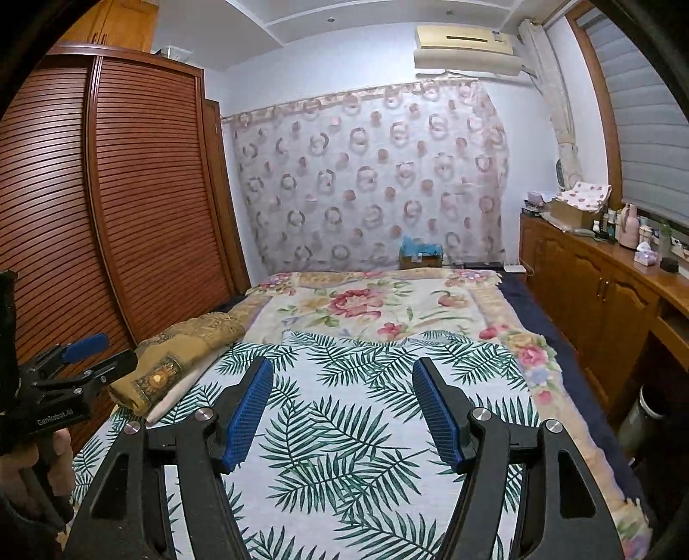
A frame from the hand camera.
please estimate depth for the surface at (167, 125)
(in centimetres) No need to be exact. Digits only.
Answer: 86
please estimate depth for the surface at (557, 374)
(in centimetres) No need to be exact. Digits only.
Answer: 58
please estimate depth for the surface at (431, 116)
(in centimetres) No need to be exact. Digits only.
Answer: 162
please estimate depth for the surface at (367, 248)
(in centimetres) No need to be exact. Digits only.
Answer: 216
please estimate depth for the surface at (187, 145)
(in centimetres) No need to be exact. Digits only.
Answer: 102
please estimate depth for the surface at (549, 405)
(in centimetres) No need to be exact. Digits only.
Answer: 50
